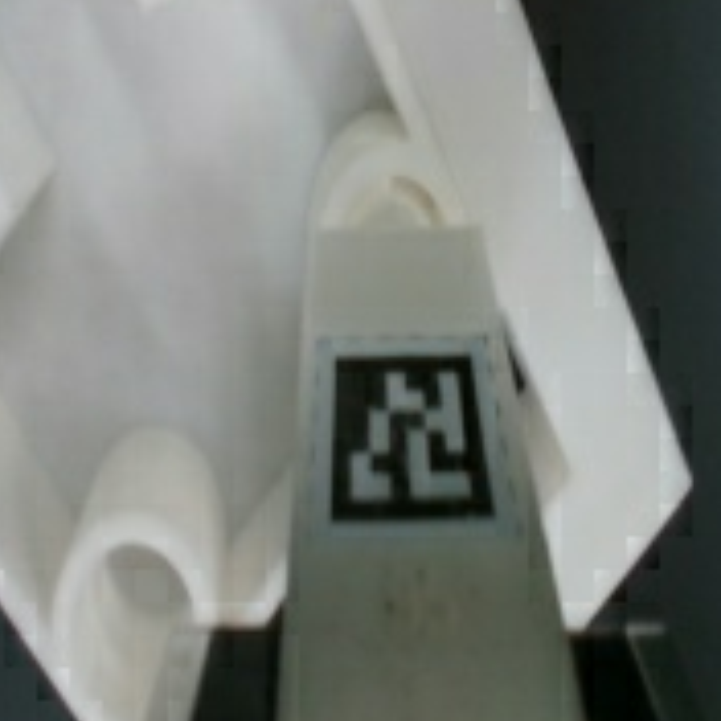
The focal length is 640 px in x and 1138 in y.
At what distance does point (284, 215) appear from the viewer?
15.4 cm

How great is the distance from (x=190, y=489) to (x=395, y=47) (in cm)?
7.7

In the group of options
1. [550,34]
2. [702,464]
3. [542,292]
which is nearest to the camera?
[542,292]

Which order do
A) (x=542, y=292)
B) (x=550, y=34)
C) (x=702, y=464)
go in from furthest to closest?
(x=702, y=464) > (x=550, y=34) > (x=542, y=292)

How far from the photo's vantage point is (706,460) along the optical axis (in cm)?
18.0

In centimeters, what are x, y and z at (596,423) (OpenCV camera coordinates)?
(5.1, 0.8, 13.9)

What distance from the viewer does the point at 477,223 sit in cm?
12.9

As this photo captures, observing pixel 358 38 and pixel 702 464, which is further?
pixel 702 464

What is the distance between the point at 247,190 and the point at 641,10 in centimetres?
9.7

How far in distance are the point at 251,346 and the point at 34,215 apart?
0.051m

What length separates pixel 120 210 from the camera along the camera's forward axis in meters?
0.150

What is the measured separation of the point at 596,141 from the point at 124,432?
0.403ft

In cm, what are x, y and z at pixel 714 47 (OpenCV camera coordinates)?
(8.7, -4.3, 15.8)

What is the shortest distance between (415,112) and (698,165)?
85mm

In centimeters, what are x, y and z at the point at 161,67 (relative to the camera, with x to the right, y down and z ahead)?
(-4.4, -3.7, 14.4)

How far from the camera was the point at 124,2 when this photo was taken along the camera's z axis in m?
0.141

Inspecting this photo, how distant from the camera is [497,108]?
125 millimetres

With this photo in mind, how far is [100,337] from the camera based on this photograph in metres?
0.155

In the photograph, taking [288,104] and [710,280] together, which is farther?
[710,280]

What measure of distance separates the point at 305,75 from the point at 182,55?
0.027 meters

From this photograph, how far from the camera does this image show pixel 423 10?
0.120 metres

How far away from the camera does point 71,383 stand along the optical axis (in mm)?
156
